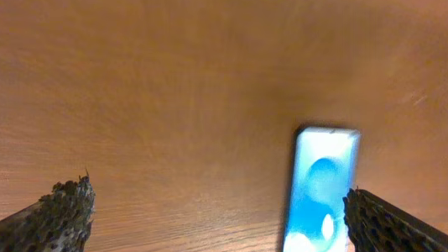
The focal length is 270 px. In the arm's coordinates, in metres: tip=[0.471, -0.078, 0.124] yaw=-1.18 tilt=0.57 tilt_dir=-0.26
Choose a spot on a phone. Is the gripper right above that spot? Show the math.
Phone: pixel (325, 148)
Spot straight below the gripper: (163, 144)
Offset right in the picture ≈ 0.159 m
Offset up in the picture ≈ -0.010 m
Picture right, in the arm's axes = (cos(yaw), sin(yaw)) = (cos(-1.18), sin(-1.18)) = (0.381, -0.925)
Picture up, in the arm's axes = (-sin(yaw), cos(yaw)) = (0.925, 0.381)
Move = offset right × picture right + offset up × picture up = 0.159 × (0.381, -0.925) + (-0.010) × (0.925, 0.381) = (0.051, -0.151) m
Target = tip + move = (0.471, -0.078) + (0.051, -0.151) = (0.522, -0.229) m
Length of the move = √(0.051² + (-0.151)²) = 0.159 m
Lined up (within 0.02 m)? 0.159 ≥ 0.02, so no
